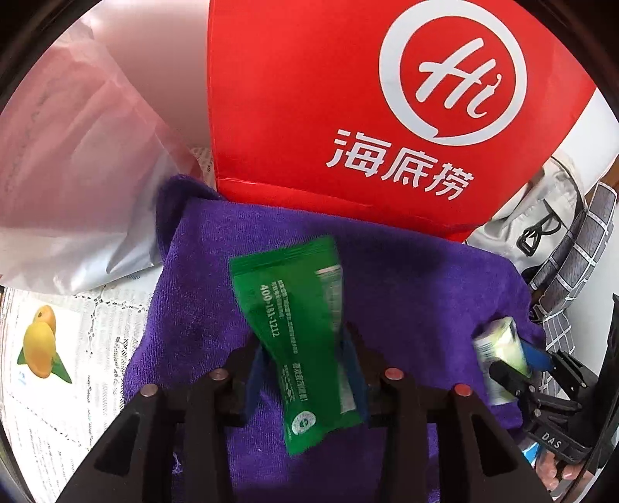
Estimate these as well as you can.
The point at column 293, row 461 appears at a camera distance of 0.113 m.
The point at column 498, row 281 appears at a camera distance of 0.191 m.
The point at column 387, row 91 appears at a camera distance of 0.079 m.
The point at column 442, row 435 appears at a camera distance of 0.055 m.
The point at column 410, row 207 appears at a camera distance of 0.150 m.
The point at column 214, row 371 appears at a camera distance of 0.076 m.
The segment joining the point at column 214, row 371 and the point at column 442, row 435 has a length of 0.084 m.
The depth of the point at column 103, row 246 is 0.102 m.
